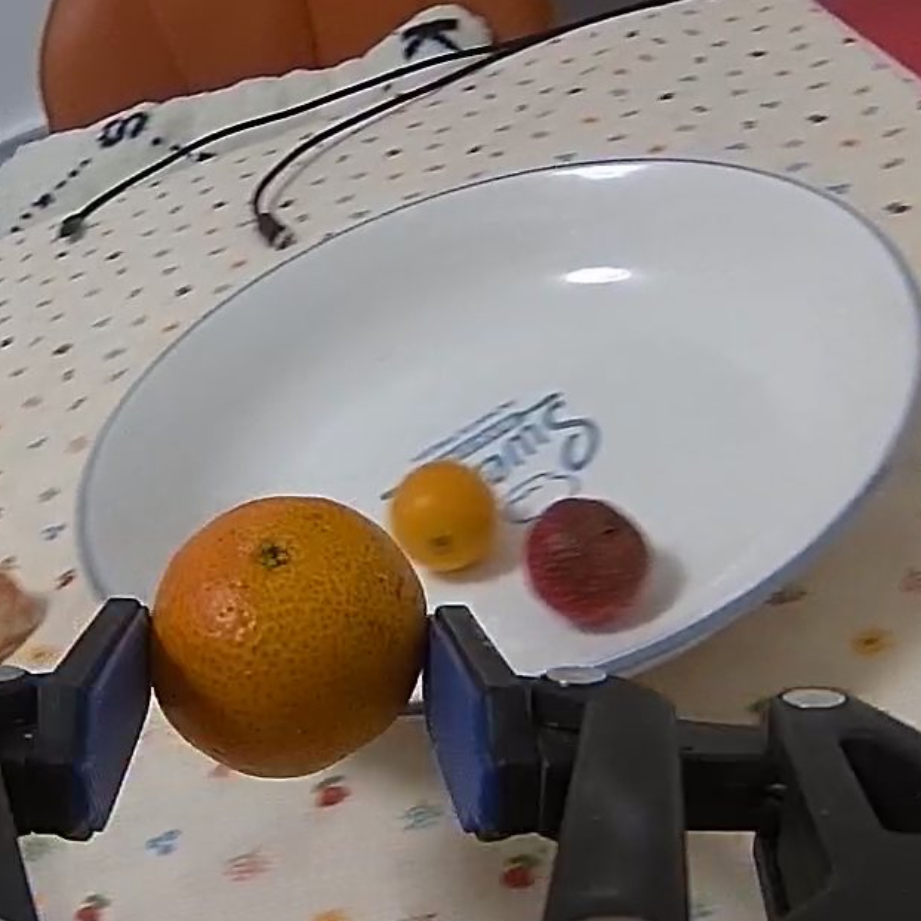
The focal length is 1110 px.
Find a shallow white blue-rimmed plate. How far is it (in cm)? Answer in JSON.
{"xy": [779, 212], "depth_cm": 27.5}
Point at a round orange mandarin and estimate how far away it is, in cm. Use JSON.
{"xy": [286, 637], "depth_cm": 13.0}
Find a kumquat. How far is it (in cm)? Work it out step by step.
Pixel: (446, 513)
Edges: (409, 473), (483, 564)
Apparent size = sqrt((483 - 409)^2 + (564 - 473)^2) = 117 px
Physical size: about 2.7 cm
Distance = focal length * physical size / apparent size = 1110 * 2.7 / 117 = 25.6 cm
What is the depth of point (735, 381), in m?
0.266
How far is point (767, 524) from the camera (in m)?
0.220
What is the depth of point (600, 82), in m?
0.489
